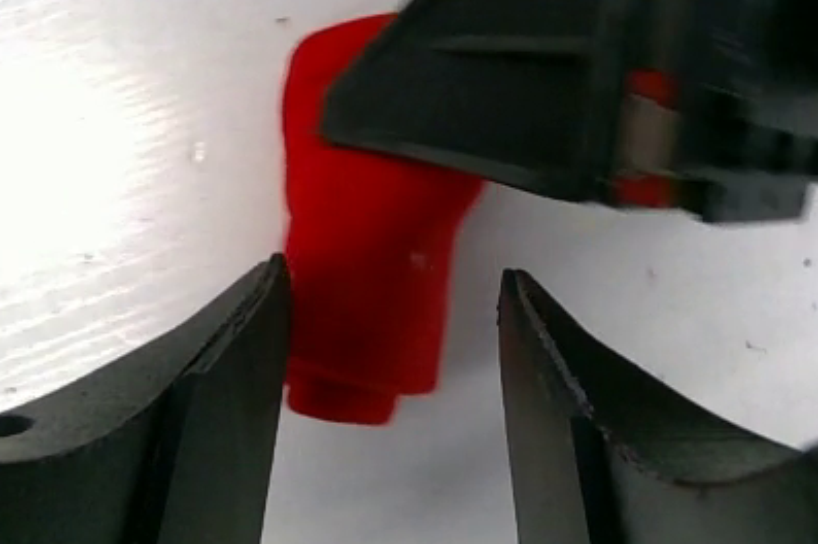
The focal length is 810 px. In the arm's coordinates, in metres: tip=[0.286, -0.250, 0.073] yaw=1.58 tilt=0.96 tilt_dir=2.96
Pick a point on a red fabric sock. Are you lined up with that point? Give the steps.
Red fabric sock: pixel (373, 219)
Where the gripper would land if lowered vertically: (375, 277)
Gap right in the image: about 0.000 m
Gap up in the image: about 0.012 m
Image right, in the arm's axes = (cos(yaw), sin(yaw)) = (cos(1.58), sin(1.58)) = (-0.009, 1.000)
Image up, in the arm's axes = (-sin(yaw), cos(yaw)) = (-1.000, -0.009)
Move = gap right * image right + gap up * image up = 0.000 * (-0.009, 1.000) + 0.012 * (-1.000, -0.009) = (-0.012, 0.000) m
Goal = tip + move = (0.286, -0.250) + (-0.012, 0.000) = (0.274, -0.250) m
Distance to move = sqrt((-0.012)^2 + 0.000^2) = 0.012 m
Lined up (within 0.02 m)? 0.012 < 0.02, so yes
